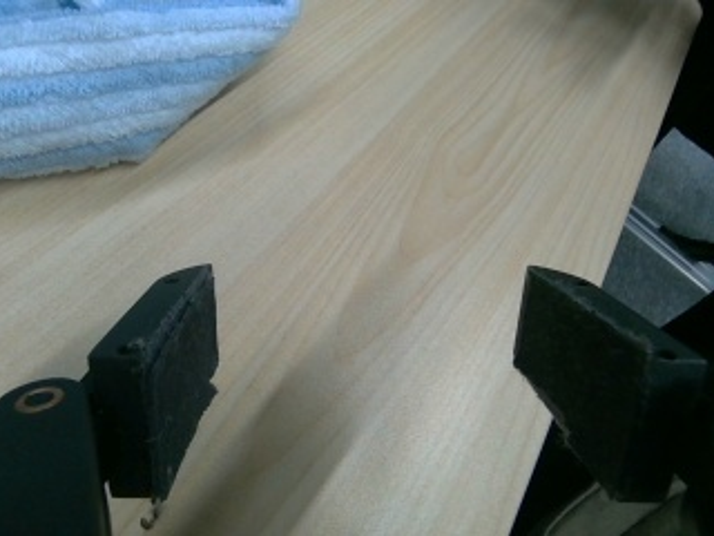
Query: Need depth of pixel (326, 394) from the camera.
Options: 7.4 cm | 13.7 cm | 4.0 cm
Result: 13.7 cm
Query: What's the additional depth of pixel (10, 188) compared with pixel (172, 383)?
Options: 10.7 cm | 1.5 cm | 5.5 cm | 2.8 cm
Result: 5.5 cm
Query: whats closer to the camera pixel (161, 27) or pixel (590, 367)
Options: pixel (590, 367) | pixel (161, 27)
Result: pixel (590, 367)
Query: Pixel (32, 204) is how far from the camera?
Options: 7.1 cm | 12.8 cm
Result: 12.8 cm
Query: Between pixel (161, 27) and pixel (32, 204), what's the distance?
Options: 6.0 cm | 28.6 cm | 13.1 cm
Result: 6.0 cm
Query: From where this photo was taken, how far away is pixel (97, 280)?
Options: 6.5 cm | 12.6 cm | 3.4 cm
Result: 12.6 cm
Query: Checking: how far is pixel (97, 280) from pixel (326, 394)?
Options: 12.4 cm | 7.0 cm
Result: 7.0 cm
